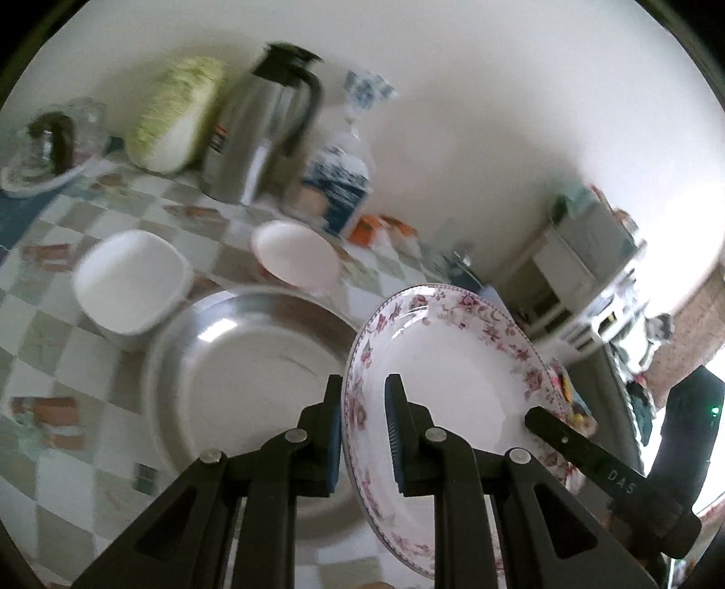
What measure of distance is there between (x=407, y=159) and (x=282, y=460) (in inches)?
23.09

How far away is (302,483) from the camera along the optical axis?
0.065 metres

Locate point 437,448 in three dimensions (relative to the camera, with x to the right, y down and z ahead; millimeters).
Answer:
(22, 40, 72)

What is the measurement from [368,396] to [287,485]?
0.078 m

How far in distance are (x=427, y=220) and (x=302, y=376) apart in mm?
519

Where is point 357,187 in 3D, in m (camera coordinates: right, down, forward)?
(-0.007, -0.205, 0.427)

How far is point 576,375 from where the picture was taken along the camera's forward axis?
0.753m

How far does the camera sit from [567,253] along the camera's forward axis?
59.5 centimetres

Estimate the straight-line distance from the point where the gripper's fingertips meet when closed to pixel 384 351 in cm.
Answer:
2.7

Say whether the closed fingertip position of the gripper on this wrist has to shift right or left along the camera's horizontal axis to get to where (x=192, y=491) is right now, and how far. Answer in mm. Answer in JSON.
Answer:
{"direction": "left", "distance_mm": 45}

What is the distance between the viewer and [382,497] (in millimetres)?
104

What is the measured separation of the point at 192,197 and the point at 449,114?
50.7cm

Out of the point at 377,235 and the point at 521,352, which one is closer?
the point at 521,352

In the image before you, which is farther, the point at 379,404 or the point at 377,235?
the point at 377,235

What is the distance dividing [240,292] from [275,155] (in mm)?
296

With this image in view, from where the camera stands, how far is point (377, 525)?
0.081 metres

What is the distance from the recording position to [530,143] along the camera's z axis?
0.485m

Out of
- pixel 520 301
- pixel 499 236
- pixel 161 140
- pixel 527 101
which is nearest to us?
pixel 161 140

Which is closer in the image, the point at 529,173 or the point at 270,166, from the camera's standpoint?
the point at 270,166

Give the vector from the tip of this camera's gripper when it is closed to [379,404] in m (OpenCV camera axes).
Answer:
(0.009, 0.012, 0.004)

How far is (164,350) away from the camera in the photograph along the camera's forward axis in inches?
6.58

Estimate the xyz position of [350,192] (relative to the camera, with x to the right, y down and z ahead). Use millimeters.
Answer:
(-18, -199, 434)

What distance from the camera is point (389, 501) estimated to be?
0.105 metres

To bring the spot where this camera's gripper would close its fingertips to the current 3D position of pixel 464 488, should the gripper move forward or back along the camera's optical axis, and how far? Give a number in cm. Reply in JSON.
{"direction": "back", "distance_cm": 7.6}

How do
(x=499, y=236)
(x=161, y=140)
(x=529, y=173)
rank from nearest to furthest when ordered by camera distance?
(x=161, y=140) < (x=529, y=173) < (x=499, y=236)

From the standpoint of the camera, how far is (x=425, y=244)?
2.133 ft

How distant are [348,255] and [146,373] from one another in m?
0.387
